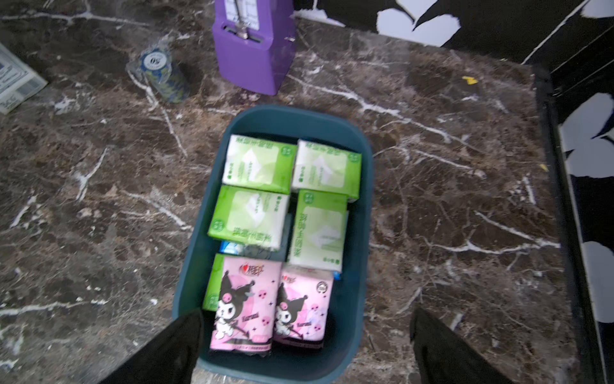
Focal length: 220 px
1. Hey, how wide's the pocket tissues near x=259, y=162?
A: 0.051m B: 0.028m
A
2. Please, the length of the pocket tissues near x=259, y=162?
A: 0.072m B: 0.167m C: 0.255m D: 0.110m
A
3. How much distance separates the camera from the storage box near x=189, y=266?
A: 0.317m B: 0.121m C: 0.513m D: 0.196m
D
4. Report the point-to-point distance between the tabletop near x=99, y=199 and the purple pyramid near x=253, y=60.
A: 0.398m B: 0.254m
B
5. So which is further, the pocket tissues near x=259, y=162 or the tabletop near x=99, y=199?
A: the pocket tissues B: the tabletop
B
